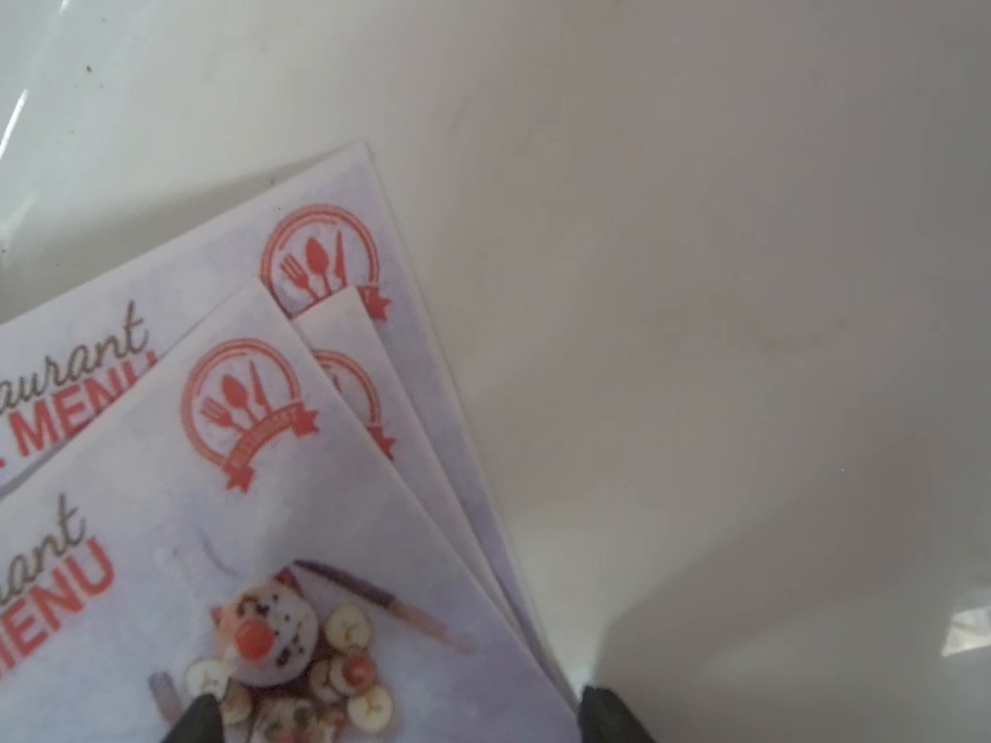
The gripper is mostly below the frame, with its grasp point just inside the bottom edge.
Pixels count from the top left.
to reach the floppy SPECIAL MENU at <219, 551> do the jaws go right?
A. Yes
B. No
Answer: B. No
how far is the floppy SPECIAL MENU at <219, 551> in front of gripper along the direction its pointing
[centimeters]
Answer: 1.5 centimeters.
